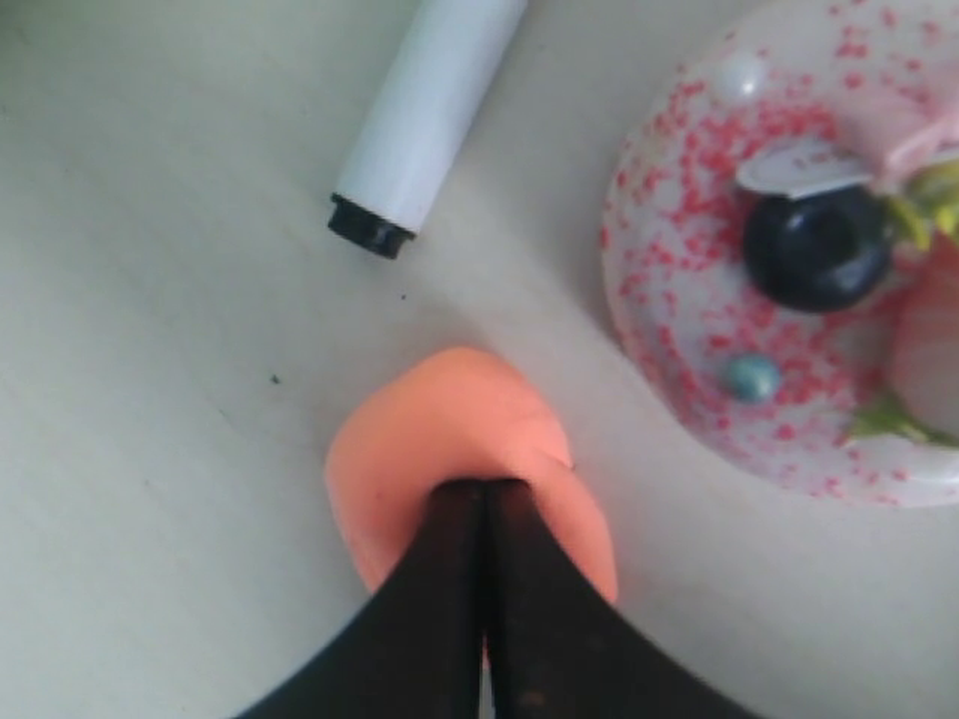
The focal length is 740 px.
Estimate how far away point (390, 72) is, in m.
0.116
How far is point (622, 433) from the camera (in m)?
0.126
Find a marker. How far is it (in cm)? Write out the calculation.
Pixel: (424, 111)
Endpoints: (379, 92), (466, 134)
Span in pixels = sqrt((466 - 379)^2 + (134 - 92)^2) = 97 px
Real span: about 1.5 cm
Depth = focal length * real span / span in pixels = 740 * 1.5 / 97 = 11.4 cm
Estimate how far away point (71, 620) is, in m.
0.142
